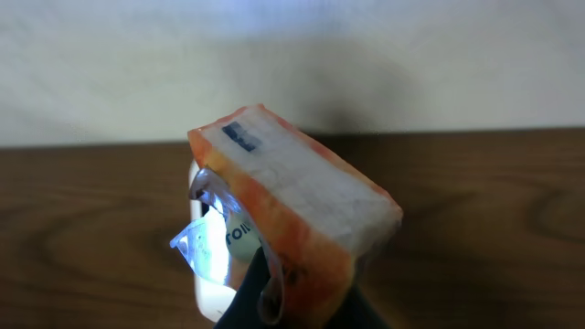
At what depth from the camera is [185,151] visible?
0.306 meters

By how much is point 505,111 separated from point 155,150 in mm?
328

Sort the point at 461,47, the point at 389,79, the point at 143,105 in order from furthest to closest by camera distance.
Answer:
the point at 143,105
the point at 389,79
the point at 461,47

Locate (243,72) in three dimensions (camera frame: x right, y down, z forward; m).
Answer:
(-0.033, -0.064, 0.209)

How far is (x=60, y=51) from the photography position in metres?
0.190

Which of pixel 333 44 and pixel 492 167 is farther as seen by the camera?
pixel 492 167

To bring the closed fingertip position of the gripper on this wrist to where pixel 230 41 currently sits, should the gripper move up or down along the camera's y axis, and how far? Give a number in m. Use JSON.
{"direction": "up", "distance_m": 0.111}

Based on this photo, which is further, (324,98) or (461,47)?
(324,98)

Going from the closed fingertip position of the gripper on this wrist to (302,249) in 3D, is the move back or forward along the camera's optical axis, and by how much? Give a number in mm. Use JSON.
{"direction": "back", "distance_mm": 25}

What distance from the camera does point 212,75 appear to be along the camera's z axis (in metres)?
0.210

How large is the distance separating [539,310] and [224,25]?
0.307 m

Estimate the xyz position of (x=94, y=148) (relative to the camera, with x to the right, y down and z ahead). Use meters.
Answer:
(-0.202, -0.015, 0.305)

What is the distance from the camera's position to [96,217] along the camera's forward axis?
0.914 ft

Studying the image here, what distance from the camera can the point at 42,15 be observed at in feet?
0.551

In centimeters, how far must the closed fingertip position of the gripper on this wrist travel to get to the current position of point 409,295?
18.4

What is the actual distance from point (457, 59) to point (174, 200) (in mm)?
262

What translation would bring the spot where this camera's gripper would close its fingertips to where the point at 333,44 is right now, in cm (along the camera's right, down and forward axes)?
(2.8, -11.1, 9.3)

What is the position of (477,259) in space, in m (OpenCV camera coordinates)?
(0.157, 0.080, 0.245)

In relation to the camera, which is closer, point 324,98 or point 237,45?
point 237,45

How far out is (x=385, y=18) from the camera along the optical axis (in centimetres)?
17.2

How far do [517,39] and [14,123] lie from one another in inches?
15.65

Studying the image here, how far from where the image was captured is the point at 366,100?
0.779 feet

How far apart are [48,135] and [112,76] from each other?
0.416 feet

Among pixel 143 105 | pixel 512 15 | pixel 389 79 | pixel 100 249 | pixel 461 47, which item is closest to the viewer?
pixel 512 15

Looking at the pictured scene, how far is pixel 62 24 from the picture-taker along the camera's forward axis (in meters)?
0.173

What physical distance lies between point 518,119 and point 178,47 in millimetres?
286

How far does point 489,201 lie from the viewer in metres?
0.268
